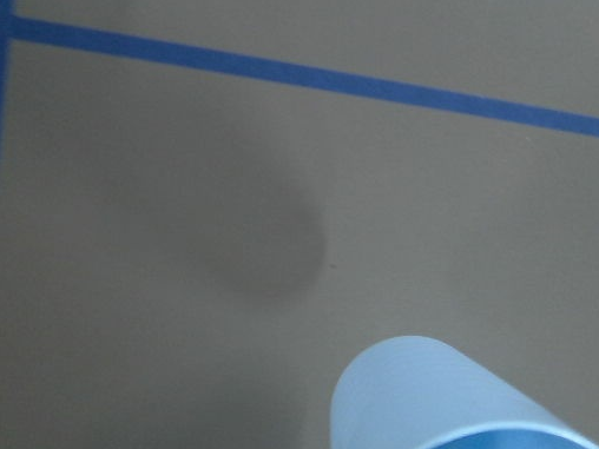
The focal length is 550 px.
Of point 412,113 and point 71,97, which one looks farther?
point 412,113

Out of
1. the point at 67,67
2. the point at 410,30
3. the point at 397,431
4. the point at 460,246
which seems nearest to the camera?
the point at 397,431

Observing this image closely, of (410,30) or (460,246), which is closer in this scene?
(410,30)

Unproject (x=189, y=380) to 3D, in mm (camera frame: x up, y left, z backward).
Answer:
(-79, 56, -279)

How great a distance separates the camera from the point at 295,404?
29.1 centimetres

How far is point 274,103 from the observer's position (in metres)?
0.263

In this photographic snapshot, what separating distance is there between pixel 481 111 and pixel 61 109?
20.5 centimetres

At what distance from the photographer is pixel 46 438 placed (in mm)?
271

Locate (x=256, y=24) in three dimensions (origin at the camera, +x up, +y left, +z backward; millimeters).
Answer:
(94, 20, -256)

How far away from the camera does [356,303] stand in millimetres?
288

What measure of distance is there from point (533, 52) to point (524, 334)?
153 mm

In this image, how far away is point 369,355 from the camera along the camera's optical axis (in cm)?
21.1

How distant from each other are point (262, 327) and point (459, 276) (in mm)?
109

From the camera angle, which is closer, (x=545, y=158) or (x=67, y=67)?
(x=67, y=67)

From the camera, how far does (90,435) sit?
27.4 cm

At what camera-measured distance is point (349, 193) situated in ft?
0.910

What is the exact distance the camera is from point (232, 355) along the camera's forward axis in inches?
11.04

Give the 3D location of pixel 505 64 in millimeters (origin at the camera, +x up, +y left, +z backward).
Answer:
(83, -106, -280)

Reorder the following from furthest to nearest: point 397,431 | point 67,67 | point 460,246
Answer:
point 460,246
point 67,67
point 397,431

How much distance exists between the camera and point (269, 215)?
0.892 ft

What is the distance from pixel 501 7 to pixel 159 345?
242 millimetres

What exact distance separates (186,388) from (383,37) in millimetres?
201

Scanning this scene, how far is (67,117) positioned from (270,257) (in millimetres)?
115
